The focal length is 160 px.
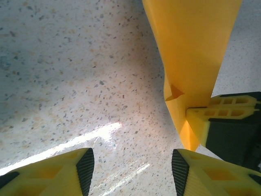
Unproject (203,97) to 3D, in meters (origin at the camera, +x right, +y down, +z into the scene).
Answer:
(0.074, -0.001, 0.162)

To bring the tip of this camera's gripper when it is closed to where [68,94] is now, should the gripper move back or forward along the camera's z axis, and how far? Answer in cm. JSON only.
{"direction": "forward", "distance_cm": 3.8}

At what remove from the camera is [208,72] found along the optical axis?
14.5 centimetres

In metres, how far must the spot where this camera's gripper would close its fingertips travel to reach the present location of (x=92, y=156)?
0.03

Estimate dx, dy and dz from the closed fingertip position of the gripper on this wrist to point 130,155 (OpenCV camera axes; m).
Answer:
(-0.001, 0.034, 0.094)

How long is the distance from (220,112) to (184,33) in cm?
8.2

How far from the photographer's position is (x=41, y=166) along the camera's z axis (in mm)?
69

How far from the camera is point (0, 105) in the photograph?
0.344 feet

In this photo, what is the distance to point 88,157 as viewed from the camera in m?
0.09

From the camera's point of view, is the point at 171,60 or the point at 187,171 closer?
the point at 187,171

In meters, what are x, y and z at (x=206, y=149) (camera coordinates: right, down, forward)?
(0.147, 0.100, 0.307)

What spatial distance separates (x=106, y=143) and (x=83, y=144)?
0.082 ft

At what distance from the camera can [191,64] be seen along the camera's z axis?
0.462ft

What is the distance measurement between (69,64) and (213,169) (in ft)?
0.39

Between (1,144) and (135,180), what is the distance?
150mm

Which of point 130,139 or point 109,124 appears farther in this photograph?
point 130,139

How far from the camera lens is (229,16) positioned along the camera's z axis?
11.8 centimetres

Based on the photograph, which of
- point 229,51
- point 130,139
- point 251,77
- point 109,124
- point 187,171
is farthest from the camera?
point 251,77

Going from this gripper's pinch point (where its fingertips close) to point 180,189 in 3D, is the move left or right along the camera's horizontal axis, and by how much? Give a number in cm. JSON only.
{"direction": "right", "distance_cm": 2.5}

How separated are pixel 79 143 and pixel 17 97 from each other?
0.06 meters

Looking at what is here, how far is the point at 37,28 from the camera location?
11.1cm

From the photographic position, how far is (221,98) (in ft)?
0.55

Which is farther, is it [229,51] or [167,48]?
[229,51]

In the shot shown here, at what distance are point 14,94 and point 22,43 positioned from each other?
0.04 m

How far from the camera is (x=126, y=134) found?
0.18 meters

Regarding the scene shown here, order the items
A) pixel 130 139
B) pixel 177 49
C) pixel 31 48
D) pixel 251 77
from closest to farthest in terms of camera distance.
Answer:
1. pixel 31 48
2. pixel 177 49
3. pixel 130 139
4. pixel 251 77

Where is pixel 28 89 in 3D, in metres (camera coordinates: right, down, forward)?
(-0.074, -0.006, 0.113)
